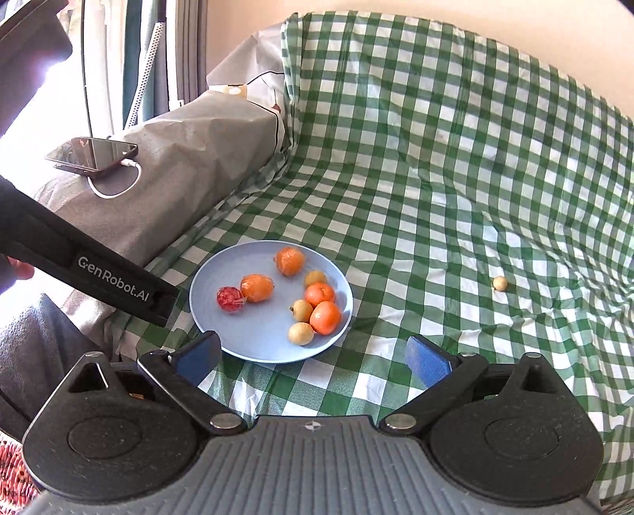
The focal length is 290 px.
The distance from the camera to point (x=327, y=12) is 55.2 centimetres.
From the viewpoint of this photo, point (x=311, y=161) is 67.2 centimetres away.
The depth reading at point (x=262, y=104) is 58.1 centimetres.
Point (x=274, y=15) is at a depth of 71.0 centimetres.
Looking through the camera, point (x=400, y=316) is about 37.8 centimetres away.
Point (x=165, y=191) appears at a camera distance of 35.1 centimetres.
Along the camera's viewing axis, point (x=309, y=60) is 60.8 centimetres out.
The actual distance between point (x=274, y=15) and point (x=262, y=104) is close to 48.5 centimetres.
